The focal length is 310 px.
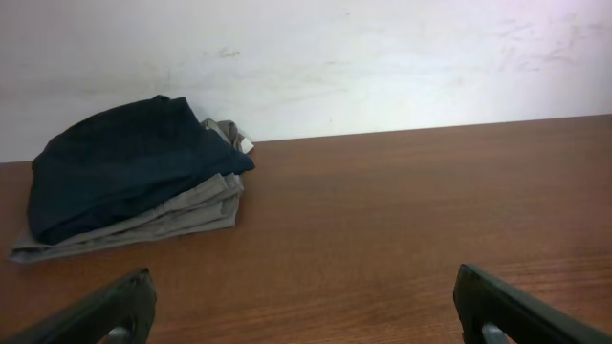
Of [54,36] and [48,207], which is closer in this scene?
[48,207]

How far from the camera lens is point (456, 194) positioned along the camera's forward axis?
1.473 feet

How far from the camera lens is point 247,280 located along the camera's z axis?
1.051ft

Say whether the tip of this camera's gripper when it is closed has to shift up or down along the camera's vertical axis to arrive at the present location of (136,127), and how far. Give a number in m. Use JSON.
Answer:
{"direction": "up", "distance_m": 0.107}

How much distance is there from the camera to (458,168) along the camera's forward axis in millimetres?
513

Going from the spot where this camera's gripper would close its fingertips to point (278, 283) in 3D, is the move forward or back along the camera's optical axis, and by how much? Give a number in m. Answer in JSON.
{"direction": "forward", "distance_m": 0.220}

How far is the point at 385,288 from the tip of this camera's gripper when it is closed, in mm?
241

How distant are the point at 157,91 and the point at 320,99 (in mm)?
300

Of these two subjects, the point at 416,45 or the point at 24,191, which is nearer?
the point at 24,191

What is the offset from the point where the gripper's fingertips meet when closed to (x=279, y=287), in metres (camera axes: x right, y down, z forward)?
(-0.027, 0.082, 0.217)

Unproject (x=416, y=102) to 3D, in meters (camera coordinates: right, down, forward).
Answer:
(0.225, -0.144, 0.637)

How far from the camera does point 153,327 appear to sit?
0.902ft

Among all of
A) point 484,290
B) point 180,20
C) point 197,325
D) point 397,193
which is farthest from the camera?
point 180,20

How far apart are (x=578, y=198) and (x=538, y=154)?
0.466 ft

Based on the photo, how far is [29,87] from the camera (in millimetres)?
520

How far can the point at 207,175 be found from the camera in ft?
1.359

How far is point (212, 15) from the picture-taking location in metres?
0.511

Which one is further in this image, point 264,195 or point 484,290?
point 264,195

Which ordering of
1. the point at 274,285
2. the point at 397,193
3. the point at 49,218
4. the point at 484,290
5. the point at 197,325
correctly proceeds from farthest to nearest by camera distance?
the point at 397,193, the point at 49,218, the point at 274,285, the point at 197,325, the point at 484,290

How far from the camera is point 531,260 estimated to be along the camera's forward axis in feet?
1.096

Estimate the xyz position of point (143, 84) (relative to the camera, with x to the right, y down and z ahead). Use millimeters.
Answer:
(-288, -155, 544)

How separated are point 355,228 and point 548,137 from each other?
504 millimetres

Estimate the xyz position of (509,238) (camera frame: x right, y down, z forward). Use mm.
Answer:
(239, 78, 365)

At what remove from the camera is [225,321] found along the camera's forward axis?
27.9 cm

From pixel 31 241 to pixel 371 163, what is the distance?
46.7 centimetres

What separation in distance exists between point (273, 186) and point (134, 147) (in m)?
0.218

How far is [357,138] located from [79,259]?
0.489 metres
